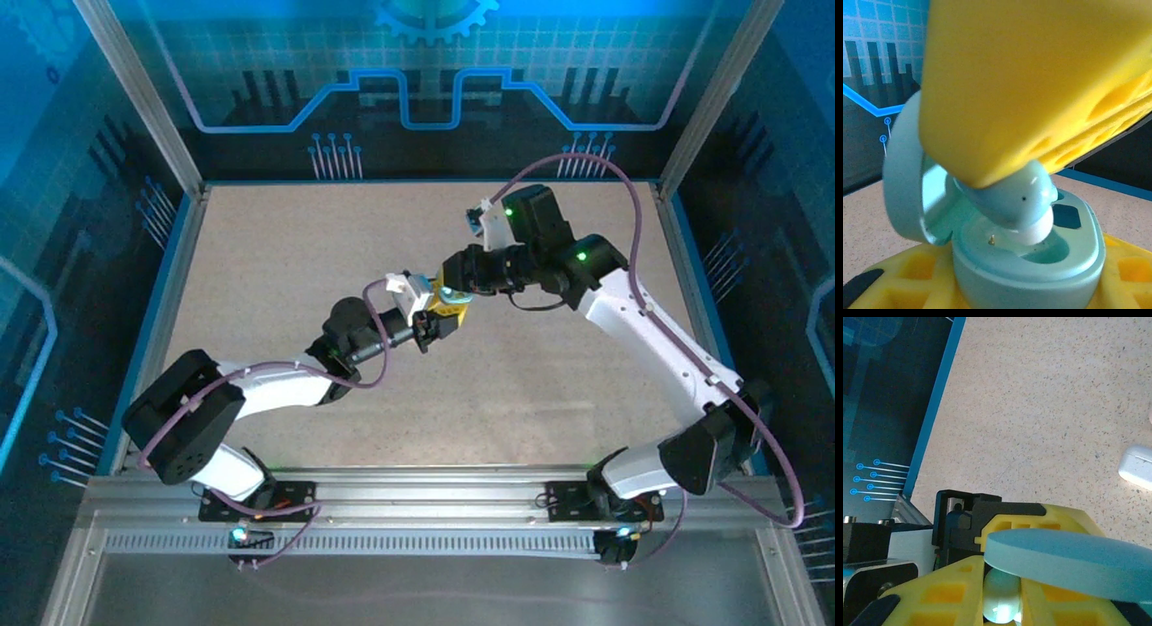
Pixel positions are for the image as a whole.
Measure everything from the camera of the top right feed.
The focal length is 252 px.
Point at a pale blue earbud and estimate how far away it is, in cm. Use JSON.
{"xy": [1013, 203], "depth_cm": 4.1}
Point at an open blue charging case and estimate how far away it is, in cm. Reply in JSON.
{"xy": [1026, 271], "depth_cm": 4.9}
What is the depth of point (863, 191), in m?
0.531
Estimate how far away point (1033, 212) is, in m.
0.042
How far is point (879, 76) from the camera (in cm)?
54.6
